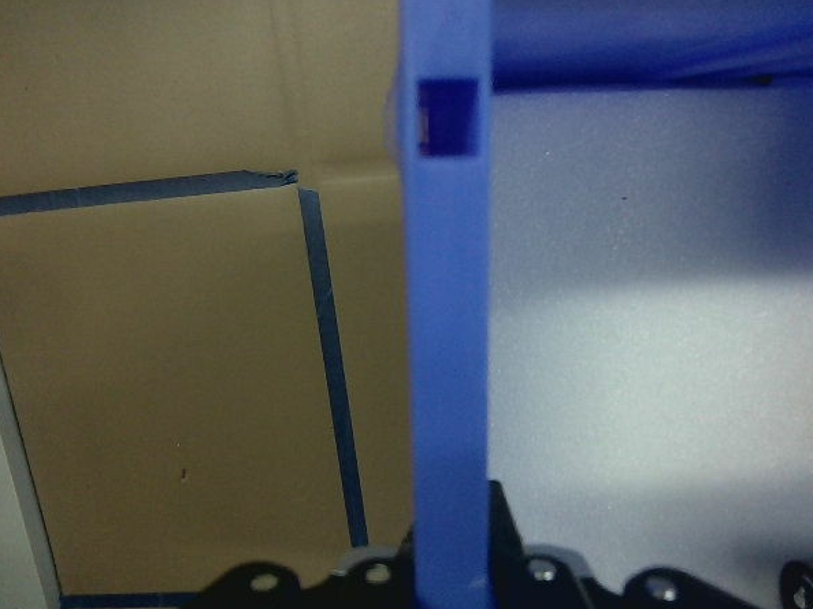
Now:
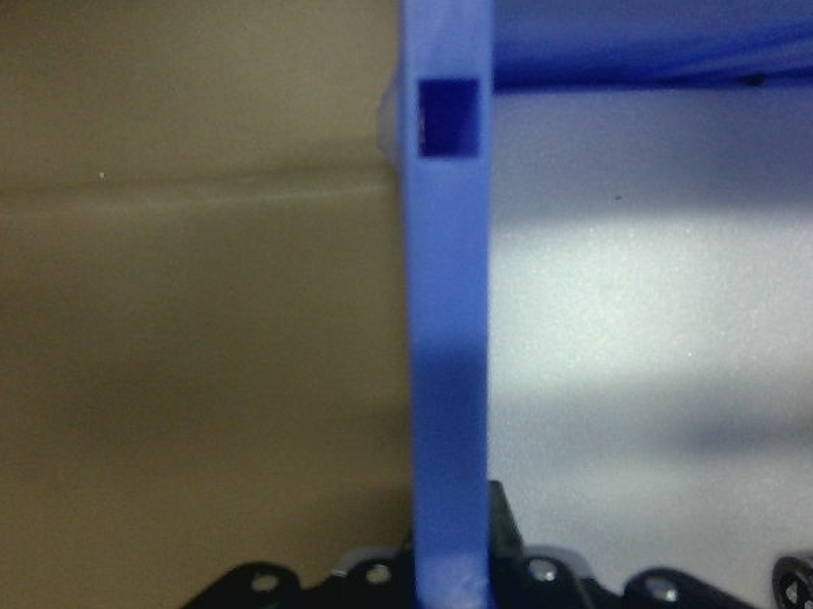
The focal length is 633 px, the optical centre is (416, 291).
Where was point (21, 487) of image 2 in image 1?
out of view
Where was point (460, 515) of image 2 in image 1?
moved
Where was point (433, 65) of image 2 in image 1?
moved
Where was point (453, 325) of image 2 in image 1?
moved
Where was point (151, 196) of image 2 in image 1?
out of view
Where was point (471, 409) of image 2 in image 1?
moved
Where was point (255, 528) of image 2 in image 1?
[97, 1]
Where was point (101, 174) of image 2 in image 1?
out of view
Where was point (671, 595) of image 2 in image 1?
on the gripper
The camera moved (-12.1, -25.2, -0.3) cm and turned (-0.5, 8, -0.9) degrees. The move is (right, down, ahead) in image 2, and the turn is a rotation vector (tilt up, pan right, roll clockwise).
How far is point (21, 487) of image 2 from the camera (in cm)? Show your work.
In image 1: out of view, so can't triangulate
Estimated depth ≈ 27.5 cm
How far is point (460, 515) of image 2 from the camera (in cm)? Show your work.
In image 1: it moved, so can't triangulate
Estimated depth ≈ 10.4 cm
